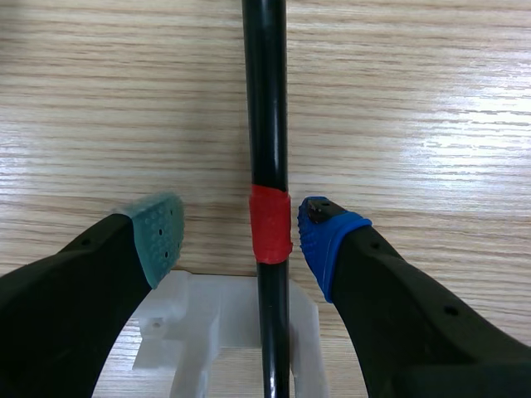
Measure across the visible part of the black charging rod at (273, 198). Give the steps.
True size ≈ 1.3 cm
Endpoints: (250, 199), (289, 198)
Size in the image = sqrt((289 - 250)^2 + (199 - 198)^2) = 39 px
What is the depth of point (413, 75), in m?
0.116
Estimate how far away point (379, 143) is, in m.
0.128
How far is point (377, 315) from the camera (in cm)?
6.5
